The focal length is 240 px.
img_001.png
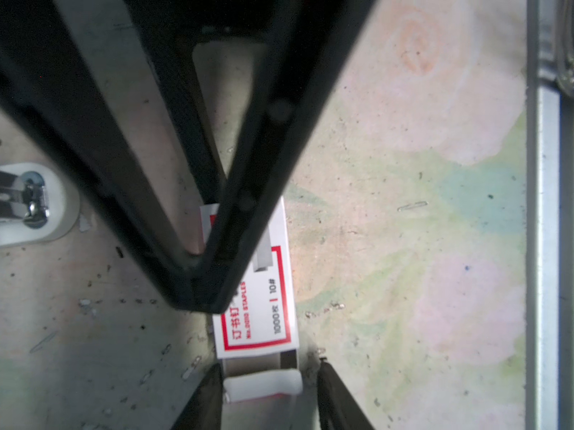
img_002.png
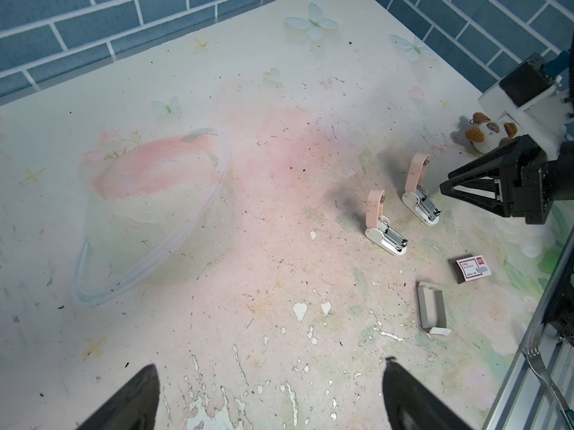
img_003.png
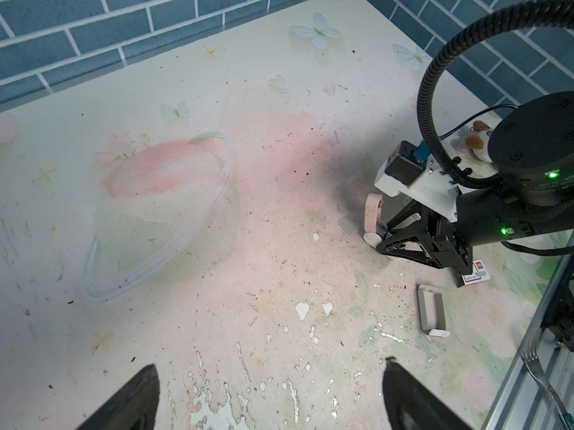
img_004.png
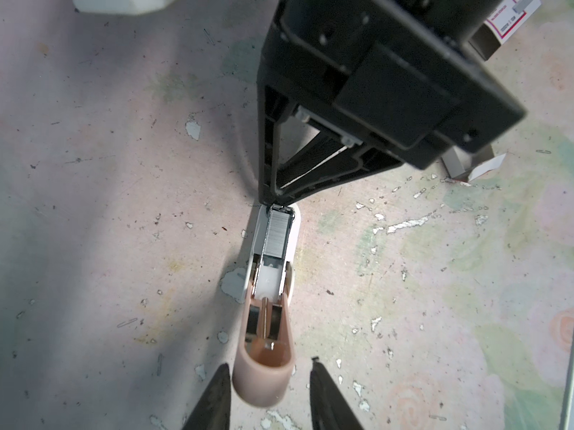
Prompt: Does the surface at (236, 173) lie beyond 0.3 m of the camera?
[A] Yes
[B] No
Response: B

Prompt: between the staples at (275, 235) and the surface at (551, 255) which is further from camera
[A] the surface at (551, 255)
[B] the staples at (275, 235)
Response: A

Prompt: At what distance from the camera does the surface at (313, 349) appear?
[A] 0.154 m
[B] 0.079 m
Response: A

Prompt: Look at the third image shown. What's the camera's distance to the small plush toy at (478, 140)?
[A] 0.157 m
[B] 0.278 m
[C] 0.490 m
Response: C

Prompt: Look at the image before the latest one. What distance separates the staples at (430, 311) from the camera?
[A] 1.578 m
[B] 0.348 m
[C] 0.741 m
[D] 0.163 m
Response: B

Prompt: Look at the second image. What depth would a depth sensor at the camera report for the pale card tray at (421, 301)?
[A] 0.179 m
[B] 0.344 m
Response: B

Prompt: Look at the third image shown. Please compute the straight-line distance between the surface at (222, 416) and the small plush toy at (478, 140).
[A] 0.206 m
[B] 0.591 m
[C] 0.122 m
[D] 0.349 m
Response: B

